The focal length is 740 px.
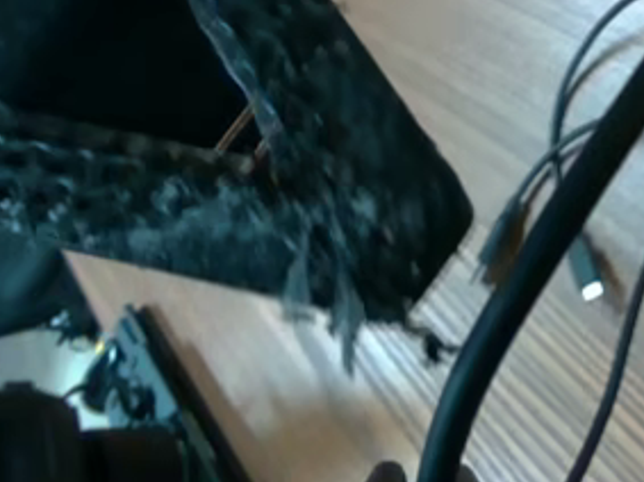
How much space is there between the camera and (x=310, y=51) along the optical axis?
0.078 meters

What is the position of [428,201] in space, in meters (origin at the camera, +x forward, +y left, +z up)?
(0.072, -0.011, 0.004)

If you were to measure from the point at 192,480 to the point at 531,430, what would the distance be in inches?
9.30

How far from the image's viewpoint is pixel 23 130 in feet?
0.317

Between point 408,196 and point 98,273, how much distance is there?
644 mm

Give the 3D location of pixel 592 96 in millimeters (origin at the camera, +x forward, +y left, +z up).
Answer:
(342, -131, 70)

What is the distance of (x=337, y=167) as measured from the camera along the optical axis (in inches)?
2.90

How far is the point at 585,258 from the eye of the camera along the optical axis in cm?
33.1

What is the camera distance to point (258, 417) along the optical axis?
1.623 feet

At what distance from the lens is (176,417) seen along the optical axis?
514 millimetres

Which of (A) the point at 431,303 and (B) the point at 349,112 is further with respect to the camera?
(A) the point at 431,303

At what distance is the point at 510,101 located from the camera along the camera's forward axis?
0.377 metres

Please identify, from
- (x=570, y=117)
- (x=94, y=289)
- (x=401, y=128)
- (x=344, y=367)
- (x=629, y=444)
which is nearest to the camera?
(x=401, y=128)

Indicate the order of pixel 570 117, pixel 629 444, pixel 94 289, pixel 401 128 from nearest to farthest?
pixel 401 128 < pixel 629 444 < pixel 570 117 < pixel 94 289

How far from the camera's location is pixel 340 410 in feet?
1.439

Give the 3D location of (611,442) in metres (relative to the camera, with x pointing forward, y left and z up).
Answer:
(0.312, -0.128, -0.089)

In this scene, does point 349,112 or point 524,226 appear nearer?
point 349,112

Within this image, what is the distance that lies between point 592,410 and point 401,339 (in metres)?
0.121

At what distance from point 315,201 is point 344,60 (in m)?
0.015

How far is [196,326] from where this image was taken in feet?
1.838

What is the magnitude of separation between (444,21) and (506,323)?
372mm

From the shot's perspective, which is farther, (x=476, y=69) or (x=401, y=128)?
(x=476, y=69)

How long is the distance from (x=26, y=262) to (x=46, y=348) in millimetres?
883
